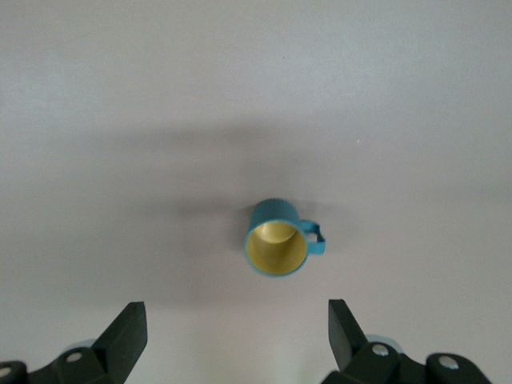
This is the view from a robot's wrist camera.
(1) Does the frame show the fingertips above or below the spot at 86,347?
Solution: above
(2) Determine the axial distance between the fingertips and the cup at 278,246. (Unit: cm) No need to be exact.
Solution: 31 centimeters
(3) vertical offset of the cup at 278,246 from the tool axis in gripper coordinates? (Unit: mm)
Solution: down: 58 millimeters
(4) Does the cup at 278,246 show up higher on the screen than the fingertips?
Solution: yes
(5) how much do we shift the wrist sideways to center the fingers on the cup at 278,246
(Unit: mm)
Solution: right: 45 millimeters
